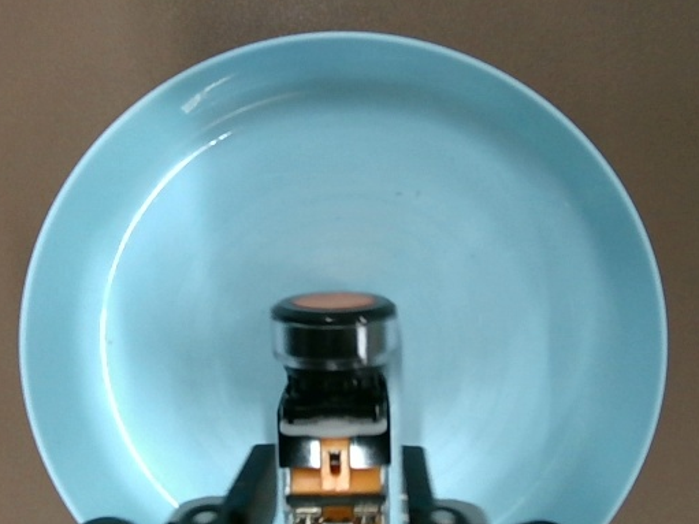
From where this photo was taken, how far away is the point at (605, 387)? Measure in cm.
16.0 cm
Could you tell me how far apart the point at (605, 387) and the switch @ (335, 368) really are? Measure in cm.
8.9 cm
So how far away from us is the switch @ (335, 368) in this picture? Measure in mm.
130 mm
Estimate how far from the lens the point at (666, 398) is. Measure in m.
0.170 m
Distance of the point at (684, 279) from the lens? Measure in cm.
16.5 cm
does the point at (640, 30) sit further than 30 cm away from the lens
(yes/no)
no
